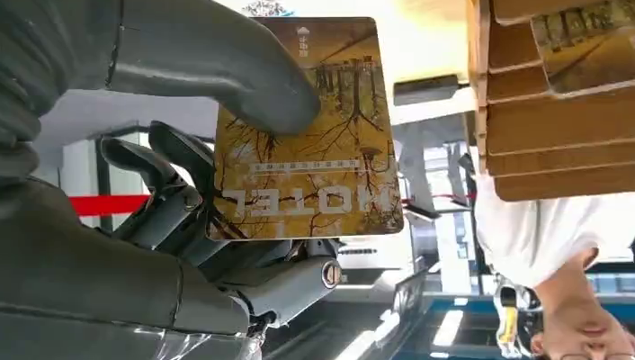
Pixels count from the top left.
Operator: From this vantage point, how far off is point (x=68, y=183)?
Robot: It's roughly 131.3 inches from the lens.
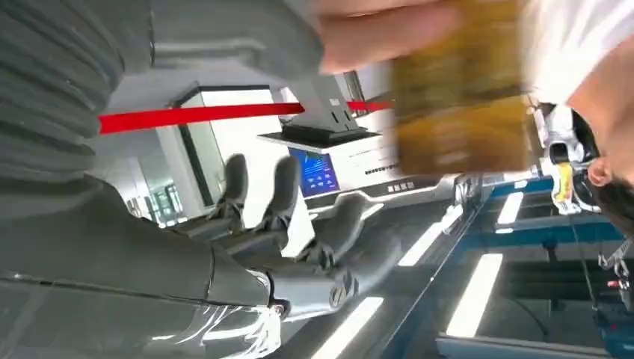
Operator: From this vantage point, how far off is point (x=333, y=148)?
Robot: It's roughly 44.0 inches from the lens.
